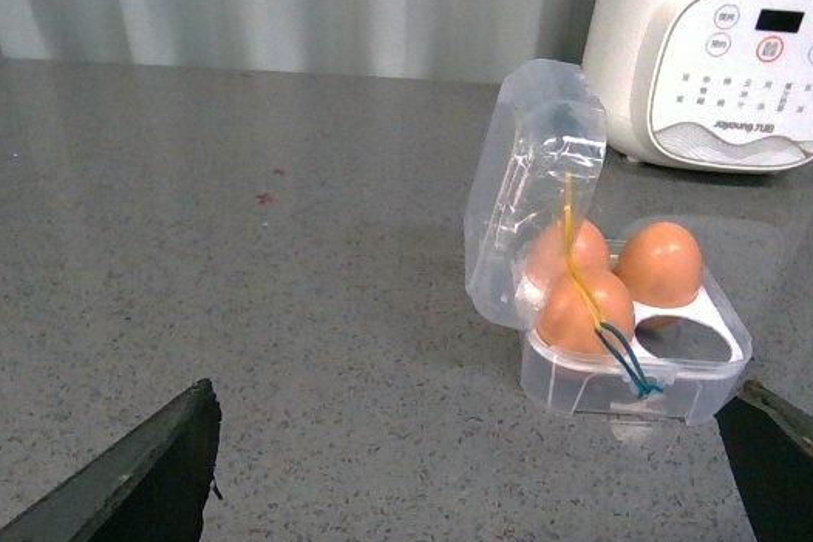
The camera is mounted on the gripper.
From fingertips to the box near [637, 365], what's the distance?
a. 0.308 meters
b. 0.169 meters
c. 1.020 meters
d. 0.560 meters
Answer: b
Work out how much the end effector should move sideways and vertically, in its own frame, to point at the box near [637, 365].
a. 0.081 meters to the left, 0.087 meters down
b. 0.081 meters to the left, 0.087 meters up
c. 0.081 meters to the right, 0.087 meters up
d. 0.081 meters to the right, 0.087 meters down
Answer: d
